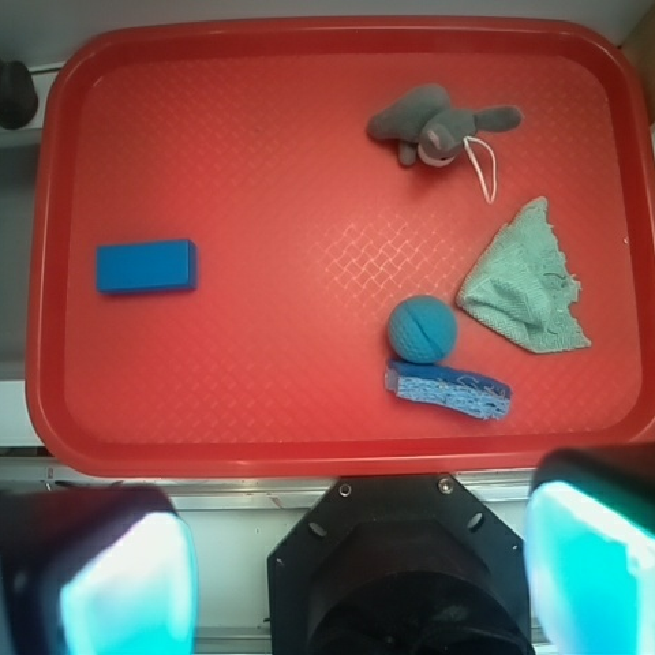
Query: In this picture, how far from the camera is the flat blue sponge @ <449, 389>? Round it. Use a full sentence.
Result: From where the picture was taken, the flat blue sponge @ <449, 389> is about 10 in away.
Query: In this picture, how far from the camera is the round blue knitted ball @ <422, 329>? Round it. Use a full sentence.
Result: From where the picture was taken, the round blue knitted ball @ <422, 329> is about 10 in away.
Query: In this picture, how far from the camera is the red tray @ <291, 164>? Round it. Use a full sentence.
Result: From where the picture was taken, the red tray @ <291, 164> is about 11 in away.
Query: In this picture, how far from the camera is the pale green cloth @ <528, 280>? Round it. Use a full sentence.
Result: From where the picture was taken, the pale green cloth @ <528, 280> is about 11 in away.
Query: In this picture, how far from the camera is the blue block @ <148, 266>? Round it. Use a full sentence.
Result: From where the picture was taken, the blue block @ <148, 266> is about 11 in away.
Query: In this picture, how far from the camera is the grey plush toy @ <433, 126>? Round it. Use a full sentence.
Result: From where the picture was taken, the grey plush toy @ <433, 126> is about 10 in away.
